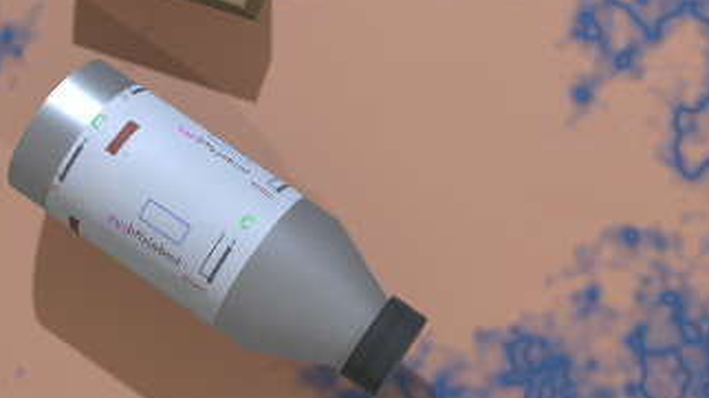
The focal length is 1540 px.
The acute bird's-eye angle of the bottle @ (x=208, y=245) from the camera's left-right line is 34°.
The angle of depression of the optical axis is 83°.
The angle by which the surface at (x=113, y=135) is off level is 20°.
